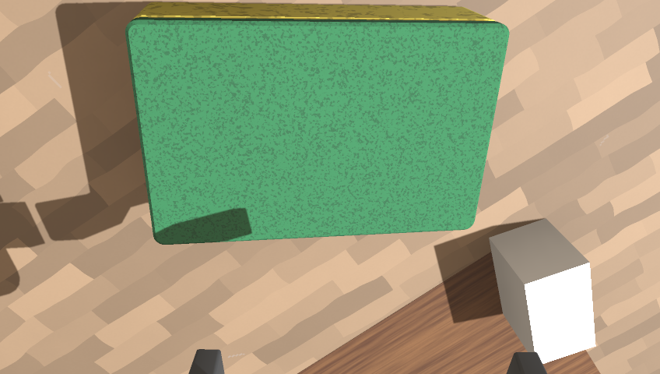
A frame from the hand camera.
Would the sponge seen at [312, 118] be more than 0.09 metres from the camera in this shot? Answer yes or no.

Yes.

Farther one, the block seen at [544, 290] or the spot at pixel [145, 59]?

block seen at [544, 290]

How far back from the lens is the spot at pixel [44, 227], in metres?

0.20

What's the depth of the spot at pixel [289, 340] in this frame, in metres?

0.24

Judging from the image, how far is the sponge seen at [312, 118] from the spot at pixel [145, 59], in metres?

0.05

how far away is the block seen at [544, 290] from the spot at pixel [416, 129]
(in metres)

0.09

